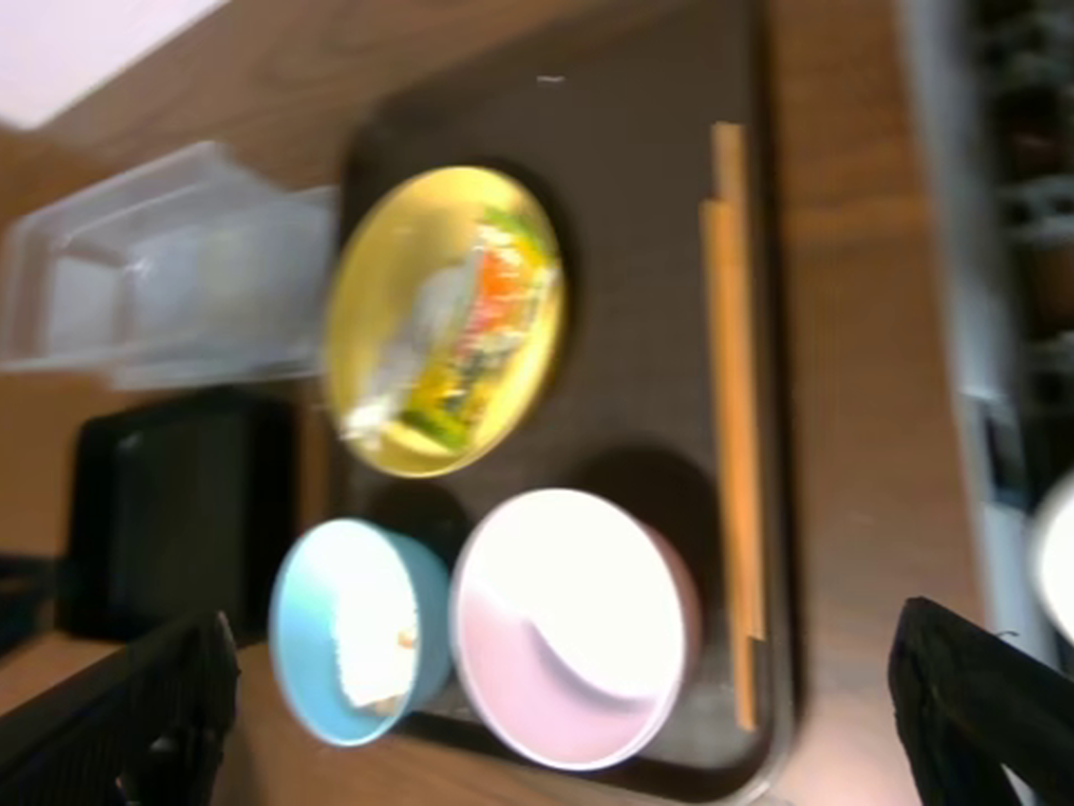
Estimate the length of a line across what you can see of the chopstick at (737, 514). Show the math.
Actual size ≈ 27.7 cm
Opposite edges: (720, 124), (747, 727)
Size in pixels = √((747 − 720)² + (727 − 124)²) = 604 px
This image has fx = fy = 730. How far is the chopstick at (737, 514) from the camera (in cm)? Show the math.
Distance = focal length × actual size / size in pixels = 730 × 27.7 / 604 = 33.5 cm
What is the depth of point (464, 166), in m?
0.45
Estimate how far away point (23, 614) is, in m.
0.25
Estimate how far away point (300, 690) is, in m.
0.42
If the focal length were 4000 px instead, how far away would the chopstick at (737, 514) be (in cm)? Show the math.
Distance = focal length × actual size / size in pixels = 4000 × 27.7 / 604 = 183.4 cm
